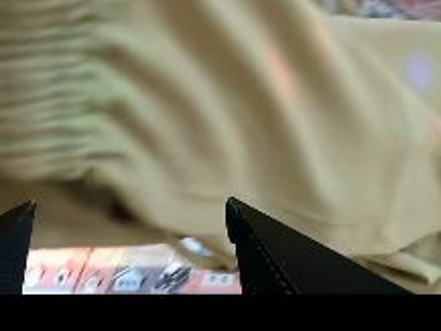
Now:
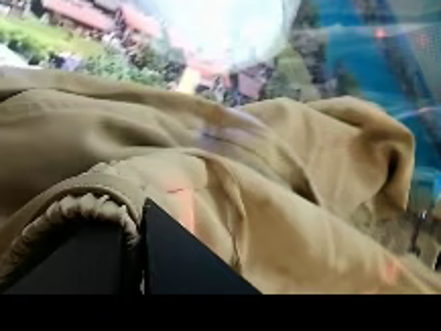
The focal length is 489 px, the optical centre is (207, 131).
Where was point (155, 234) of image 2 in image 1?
on the gripper
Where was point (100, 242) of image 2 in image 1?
on the gripper
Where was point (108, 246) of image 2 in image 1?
on the gripper
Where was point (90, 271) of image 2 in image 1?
on the gripper
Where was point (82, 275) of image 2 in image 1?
on the gripper
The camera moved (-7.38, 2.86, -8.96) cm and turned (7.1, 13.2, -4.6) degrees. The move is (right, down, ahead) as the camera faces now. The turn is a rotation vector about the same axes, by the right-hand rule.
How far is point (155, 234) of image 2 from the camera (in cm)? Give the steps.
Match in image 1: it moves with the camera, so can't triangulate
Estimated depth ≈ 13.0 cm
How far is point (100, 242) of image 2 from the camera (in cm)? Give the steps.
Match in image 1: it moves with the camera, so can't triangulate
Estimated depth ≈ 12.3 cm
